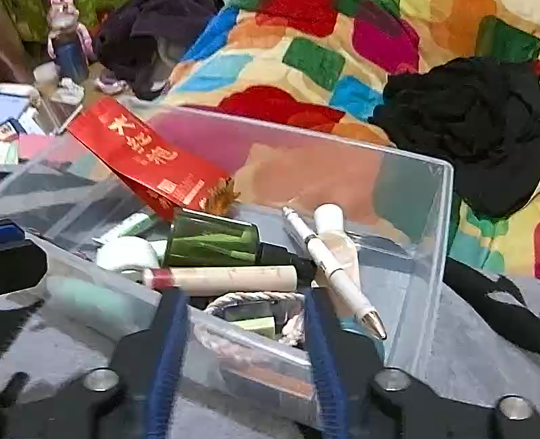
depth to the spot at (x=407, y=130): 22.0 inches
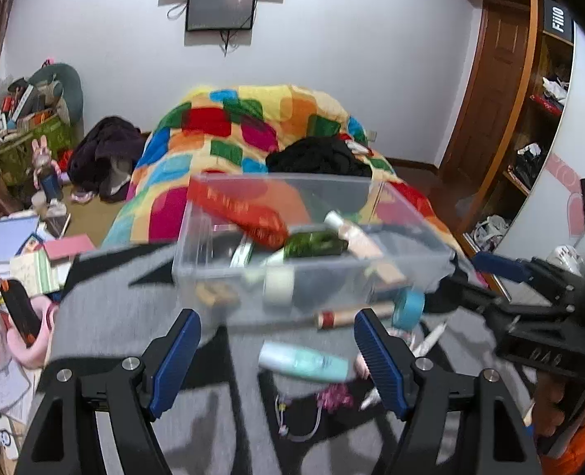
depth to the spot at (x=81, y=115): 43.2 inches
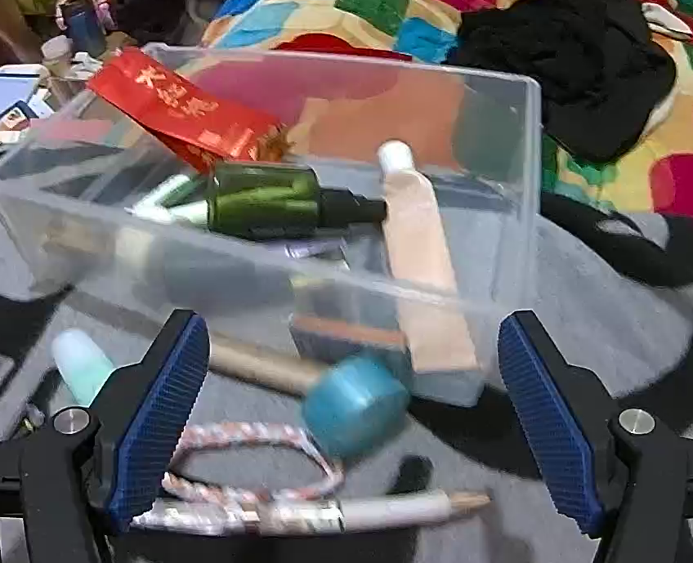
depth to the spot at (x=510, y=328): 4.3 inches
